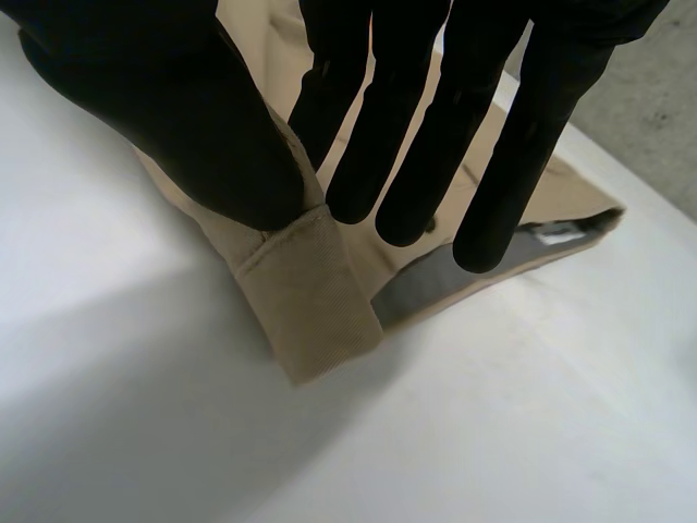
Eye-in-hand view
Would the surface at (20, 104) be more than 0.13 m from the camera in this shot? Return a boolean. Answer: true
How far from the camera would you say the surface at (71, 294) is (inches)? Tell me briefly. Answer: In camera coordinates, the surface at (71, 294) has a depth of 6 in.
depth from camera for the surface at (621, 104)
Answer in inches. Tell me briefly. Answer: The surface at (621, 104) is at a depth of 24 in.
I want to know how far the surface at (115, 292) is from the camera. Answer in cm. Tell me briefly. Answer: From the lens, the surface at (115, 292) is about 16 cm away.
